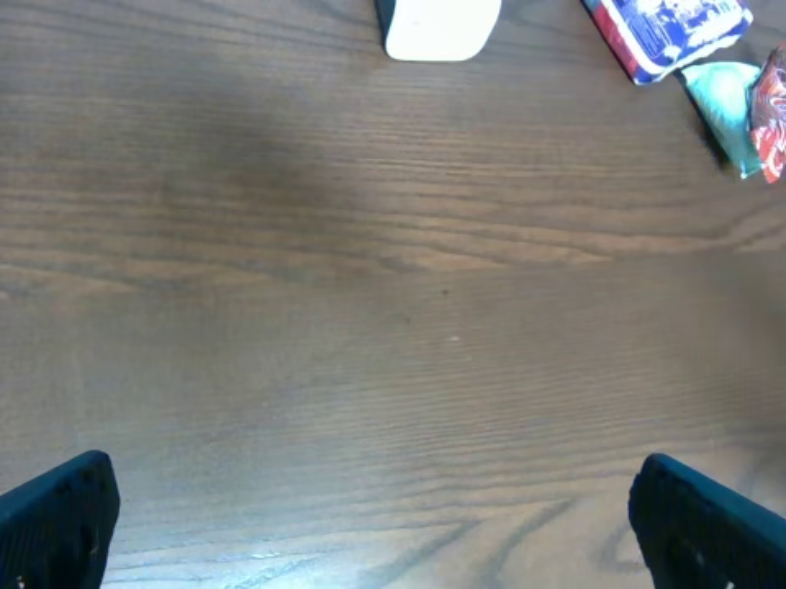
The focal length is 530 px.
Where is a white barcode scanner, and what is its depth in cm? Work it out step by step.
Location: (434, 30)
Edge pixels: (382, 31), (492, 31)
Span in the image = 492 - 382 = 110 px
Real span: about 9.0 cm
Distance = focal length * real span / span in the image = 530 * 9.0 / 110 = 43.4 cm
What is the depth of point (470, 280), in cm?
41.2
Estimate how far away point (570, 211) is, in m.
0.455
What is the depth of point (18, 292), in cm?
32.7
